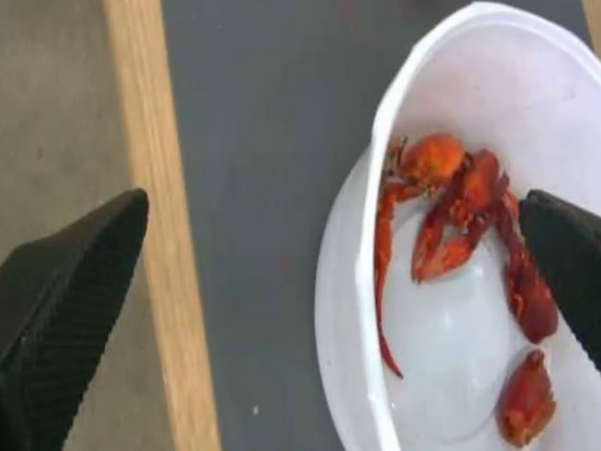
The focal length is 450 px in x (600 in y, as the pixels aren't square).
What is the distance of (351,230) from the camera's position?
0.191 meters

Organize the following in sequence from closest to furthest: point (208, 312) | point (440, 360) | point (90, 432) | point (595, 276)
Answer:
point (595, 276) < point (208, 312) < point (440, 360) < point (90, 432)

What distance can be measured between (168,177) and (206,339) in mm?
69

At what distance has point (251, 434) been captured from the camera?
0.781 feet

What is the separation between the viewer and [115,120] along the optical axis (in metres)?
1.006

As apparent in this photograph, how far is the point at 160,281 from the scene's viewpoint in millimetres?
234

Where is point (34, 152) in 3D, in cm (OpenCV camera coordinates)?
(-56.8, -11.6, 93.5)

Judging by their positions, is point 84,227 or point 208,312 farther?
point 208,312

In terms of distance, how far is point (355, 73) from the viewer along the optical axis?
0.302 m

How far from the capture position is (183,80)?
0.254 meters

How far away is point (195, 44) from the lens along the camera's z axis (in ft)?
0.854

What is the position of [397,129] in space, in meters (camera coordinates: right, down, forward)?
(0.059, -0.044, 0.272)

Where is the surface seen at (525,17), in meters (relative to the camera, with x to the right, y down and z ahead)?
(0.122, -0.085, 0.238)

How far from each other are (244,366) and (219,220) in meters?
0.062

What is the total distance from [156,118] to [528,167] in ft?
0.801

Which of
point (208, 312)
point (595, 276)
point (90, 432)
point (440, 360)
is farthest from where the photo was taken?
point (90, 432)

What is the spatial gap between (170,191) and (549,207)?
0.620 ft

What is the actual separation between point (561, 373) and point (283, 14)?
0.841 ft

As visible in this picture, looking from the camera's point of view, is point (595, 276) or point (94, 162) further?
point (94, 162)

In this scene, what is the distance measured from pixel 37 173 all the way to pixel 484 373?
37.12 inches

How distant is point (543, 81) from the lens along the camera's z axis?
266mm

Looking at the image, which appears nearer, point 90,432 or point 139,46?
point 139,46

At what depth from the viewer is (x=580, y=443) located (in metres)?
0.276
